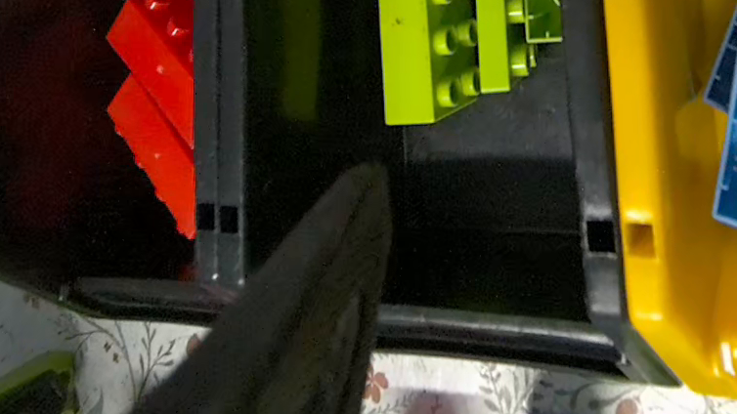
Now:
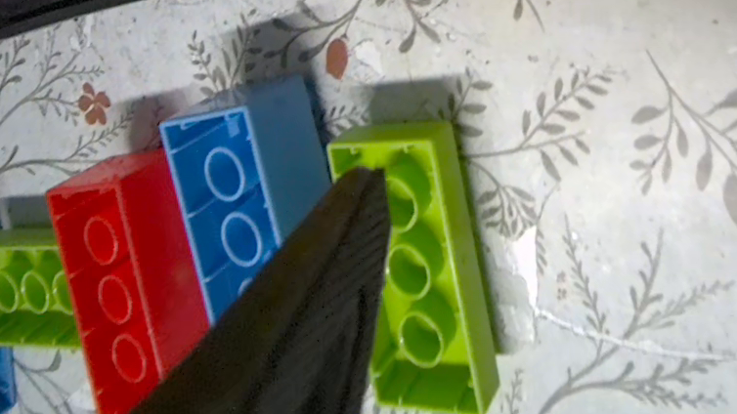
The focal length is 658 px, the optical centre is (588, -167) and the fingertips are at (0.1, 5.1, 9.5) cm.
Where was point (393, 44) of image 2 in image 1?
out of view
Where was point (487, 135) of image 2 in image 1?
out of view
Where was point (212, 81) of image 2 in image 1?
[497, 397]
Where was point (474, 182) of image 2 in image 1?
out of view
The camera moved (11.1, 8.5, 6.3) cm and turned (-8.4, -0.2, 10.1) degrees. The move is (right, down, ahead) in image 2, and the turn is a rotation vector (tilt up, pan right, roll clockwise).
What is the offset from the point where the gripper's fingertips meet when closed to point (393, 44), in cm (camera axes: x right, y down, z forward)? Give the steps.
Same point in image 1: out of view, so can't triangulate
Depth by eye ≈ 17.4 cm
Right of the camera ≈ -5.1 cm
Down from the camera ≈ 5.2 cm
Offset = (right, down, depth) - fingertips = (-5.1, 5.2, 17.4) - (0.1, 5.1, 9.5) = (-5.2, 0.1, 7.9) cm
Between the fingers? no
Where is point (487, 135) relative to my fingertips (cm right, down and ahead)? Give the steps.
Same point in image 1: out of view, so can't triangulate
Depth by eye ≈ 16.6 cm
Right of the camera ≈ -2.5 cm
Down from the camera ≈ 7.1 cm
Offset = (right, down, depth) - fingertips = (-2.5, 7.1, 16.6) - (0.1, 5.1, 9.5) = (-2.6, 2.0, 7.1) cm
Between the fingers? no
